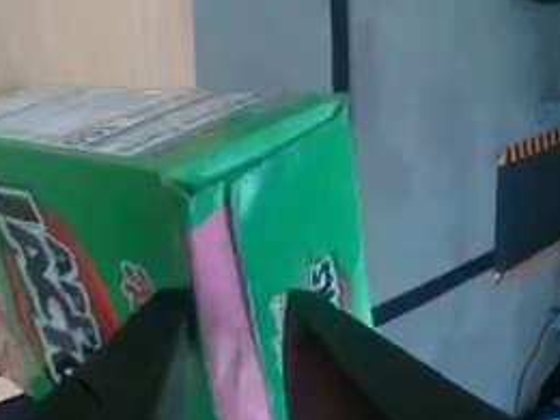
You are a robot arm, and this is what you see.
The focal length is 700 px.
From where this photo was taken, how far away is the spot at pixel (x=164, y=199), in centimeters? 10.5 centimeters
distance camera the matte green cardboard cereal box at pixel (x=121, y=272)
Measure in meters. 0.121 meters
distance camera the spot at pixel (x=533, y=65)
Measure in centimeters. 263.0 centimeters
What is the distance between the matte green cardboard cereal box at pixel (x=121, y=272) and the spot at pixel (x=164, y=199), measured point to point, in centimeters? 2.3 centimeters
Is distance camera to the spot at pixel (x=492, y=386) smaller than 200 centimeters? No
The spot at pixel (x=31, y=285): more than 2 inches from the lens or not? Yes
